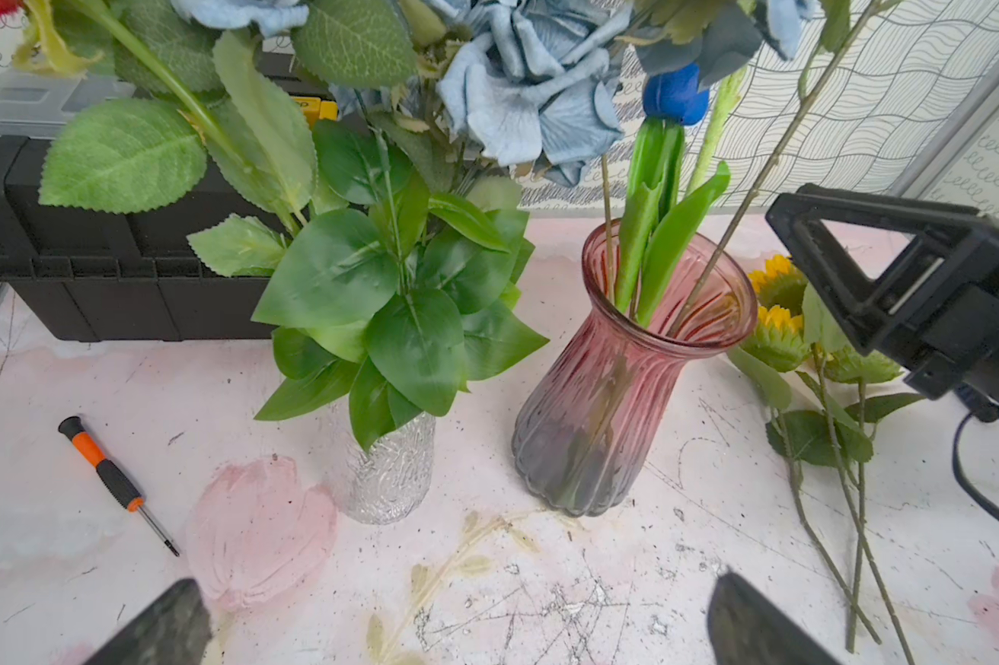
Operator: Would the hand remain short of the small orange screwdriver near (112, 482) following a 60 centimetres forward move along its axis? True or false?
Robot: false
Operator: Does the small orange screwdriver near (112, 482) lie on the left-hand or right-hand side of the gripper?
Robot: The small orange screwdriver near (112, 482)? left.
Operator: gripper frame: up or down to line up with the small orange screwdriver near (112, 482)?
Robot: Move the gripper down.
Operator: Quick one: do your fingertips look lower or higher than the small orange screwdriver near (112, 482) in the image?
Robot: In the image, the fingertips appear lower than the small orange screwdriver near (112, 482).
